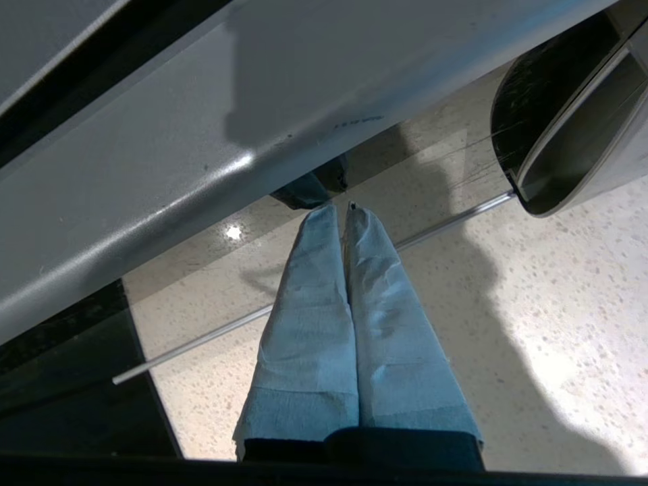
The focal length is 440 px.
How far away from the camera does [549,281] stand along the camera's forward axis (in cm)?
32.4

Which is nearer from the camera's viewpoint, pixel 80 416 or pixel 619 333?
pixel 619 333

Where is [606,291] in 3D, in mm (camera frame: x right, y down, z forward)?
(196, 34, 314)

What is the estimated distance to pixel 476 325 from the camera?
1.096 ft

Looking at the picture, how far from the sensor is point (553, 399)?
31.8cm

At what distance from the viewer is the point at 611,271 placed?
1.031 ft

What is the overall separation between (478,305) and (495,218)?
6.7cm

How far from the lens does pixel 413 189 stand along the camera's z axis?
0.351m

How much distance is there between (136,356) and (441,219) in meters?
0.306

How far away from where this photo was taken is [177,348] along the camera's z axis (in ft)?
1.298

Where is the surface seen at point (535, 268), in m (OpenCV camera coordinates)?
(0.153, 0.018, 0.327)

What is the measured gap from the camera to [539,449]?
0.318 m

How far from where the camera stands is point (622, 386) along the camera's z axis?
12.12 inches

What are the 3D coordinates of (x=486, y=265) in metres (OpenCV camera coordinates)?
(0.121, 0.017, 0.335)

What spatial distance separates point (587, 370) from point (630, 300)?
2.22 inches

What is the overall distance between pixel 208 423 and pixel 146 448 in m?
0.073

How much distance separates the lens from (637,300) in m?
0.309

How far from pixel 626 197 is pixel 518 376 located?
0.147m

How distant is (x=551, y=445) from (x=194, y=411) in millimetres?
288
